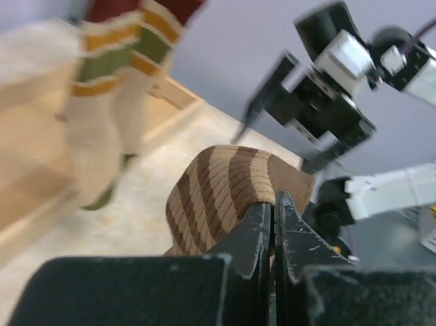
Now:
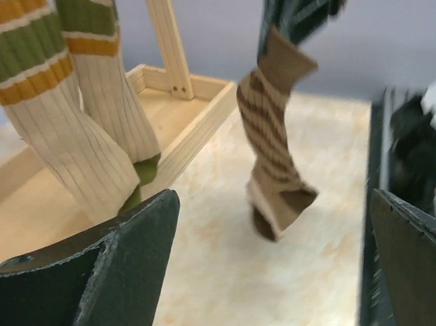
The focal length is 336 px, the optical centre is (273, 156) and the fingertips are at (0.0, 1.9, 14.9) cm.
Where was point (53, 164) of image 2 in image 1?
[76, 144]
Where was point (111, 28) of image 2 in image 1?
[161, 59]
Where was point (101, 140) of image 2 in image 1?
[112, 136]
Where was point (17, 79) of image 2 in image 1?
[92, 82]
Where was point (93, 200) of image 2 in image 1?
[90, 181]
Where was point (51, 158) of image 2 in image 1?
[78, 140]
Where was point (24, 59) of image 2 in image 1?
[104, 69]
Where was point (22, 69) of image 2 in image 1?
[97, 75]
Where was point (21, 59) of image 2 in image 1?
[102, 70]
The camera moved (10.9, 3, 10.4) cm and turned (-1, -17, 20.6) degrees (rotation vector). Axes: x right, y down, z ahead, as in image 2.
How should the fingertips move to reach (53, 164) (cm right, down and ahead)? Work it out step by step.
Same point in image 1: (76, 144)
Lens distortion: small
Corrected for the turn = (76, 144) rotated by (1, 17, -20.6) degrees = (198, 186)
Parallax in x = 198 - 53 = 145 px
Pixels from centre = 198 - 273 = -75 px
Depth = (focal length × move right - pixels from centre × move ahead) / parallax = (336 × 10.9 - (-75) × 10.4) / 145 = (3662.4 - (-780)) / 145 = 4442.4 / 145 = 30.6 cm
Right of the camera ≈ -20.3 cm
Down from the camera ≈ 0.8 cm
From the fingertips = (right, down, depth) - fingertips = (-20.3, 0.8, 30.6) - (0.0, 1.9, 14.9) = (-20.3, -1.1, 15.7) cm
Between the fingers? no
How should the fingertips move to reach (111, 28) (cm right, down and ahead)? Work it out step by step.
Same point in image 1: (161, 59)
Lens distortion: small
Corrected for the turn = (161, 59) rotated by (1, 17, -20.6) degrees = (236, 85)
Parallax in x = 236 - 111 = 125 px
Pixels from centre = 236 - 273 = -37 px
Depth = (focal length × move right - pixels from centre × move ahead) / parallax = (336 × 10.9 - (-37) × 10.4) / 125 = (3662.4 - (-384.8)) / 125 = 4047.2 / 125 = 32.4 cm
Right of the camera ≈ -15.7 cm
Down from the camera ≈ -12.4 cm
From the fingertips = (right, down, depth) - fingertips = (-15.7, -12.4, 32.4) - (0.0, 1.9, 14.9) = (-15.7, -14.3, 17.5) cm
Between the fingers? no
